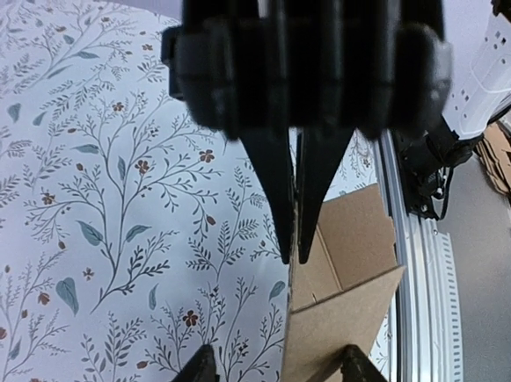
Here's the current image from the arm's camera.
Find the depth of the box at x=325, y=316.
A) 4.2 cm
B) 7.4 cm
B
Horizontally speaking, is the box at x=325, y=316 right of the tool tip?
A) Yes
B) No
A
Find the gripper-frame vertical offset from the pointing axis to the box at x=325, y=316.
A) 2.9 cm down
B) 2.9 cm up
B
